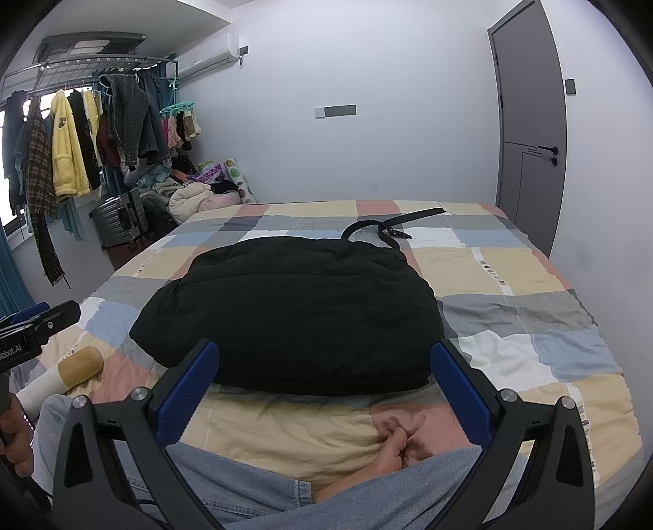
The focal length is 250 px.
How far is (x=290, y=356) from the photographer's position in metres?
0.316

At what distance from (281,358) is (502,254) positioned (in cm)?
71.4

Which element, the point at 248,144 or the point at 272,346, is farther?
the point at 248,144

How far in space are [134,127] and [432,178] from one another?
7.798 ft

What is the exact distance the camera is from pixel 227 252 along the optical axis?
518mm

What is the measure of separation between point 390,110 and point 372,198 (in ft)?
2.592

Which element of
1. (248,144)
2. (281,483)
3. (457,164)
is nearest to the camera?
(281,483)

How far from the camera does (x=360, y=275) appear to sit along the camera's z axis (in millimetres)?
394

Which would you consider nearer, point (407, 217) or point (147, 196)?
point (407, 217)

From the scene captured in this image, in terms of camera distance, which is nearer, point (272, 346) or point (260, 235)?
point (272, 346)

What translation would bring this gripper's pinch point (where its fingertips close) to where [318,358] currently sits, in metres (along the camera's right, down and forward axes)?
(-0.007, 0.077, 0.182)

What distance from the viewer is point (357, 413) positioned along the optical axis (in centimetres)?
31.3

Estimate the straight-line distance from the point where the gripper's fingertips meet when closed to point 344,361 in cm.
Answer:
19.5

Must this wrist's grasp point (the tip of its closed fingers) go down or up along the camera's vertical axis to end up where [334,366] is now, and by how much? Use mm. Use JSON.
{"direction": "down", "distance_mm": 87}

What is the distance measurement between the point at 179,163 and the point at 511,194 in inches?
118.83

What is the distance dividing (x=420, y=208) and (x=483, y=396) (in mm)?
1089

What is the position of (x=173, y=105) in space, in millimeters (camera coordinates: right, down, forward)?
(-1311, -1445, 1556)

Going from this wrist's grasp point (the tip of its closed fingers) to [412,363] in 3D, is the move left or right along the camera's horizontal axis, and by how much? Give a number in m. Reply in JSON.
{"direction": "right", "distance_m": 0.116}

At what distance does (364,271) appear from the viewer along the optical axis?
402mm

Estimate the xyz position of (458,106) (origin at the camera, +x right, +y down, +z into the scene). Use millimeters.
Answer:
(1092, -1315, 1477)

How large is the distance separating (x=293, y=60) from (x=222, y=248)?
2014mm

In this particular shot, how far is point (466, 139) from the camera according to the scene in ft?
5.266

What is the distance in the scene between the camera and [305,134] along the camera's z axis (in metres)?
1.919

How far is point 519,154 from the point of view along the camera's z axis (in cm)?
125.5

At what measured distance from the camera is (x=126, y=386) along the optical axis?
0.365m

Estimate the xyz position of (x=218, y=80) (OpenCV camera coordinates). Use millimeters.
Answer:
(-996, -1814, 1738)

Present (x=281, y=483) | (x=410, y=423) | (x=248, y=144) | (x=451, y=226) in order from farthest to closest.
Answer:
(x=248, y=144), (x=451, y=226), (x=410, y=423), (x=281, y=483)
